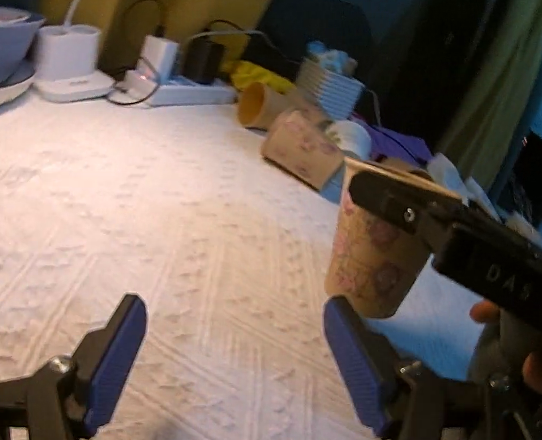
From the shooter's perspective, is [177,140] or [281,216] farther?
[177,140]

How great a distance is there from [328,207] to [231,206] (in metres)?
0.13

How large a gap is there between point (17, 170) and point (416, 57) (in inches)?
49.67

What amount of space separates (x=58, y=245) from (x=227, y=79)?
44.6 centimetres

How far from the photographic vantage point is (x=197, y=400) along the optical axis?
0.14 m

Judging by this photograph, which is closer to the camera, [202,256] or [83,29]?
[202,256]

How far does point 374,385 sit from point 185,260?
15.8cm

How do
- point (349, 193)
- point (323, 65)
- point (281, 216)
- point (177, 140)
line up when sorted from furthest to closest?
point (323, 65) > point (177, 140) > point (281, 216) > point (349, 193)

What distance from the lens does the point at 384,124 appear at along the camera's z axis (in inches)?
46.60

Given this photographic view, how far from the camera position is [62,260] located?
0.16 meters

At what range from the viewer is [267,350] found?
0.587 feet

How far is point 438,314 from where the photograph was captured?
0.943 ft

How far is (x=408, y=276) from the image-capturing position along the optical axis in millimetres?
175

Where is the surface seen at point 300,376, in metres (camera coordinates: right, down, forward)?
(0.019, 0.090, 0.173)

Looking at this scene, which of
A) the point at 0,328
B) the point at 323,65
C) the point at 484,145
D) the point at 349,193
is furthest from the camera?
the point at 484,145

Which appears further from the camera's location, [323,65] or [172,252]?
[323,65]

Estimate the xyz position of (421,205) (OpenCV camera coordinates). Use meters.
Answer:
(0.069, -0.007, 0.138)

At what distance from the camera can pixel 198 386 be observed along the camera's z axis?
14.2 cm

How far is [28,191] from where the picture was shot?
0.592 ft

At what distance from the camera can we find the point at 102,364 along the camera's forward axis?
0.07 metres

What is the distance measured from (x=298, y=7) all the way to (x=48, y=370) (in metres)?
0.74

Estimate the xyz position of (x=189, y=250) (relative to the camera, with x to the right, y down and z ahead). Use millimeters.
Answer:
(-55, 21, 215)

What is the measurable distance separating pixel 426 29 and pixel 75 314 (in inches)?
53.03
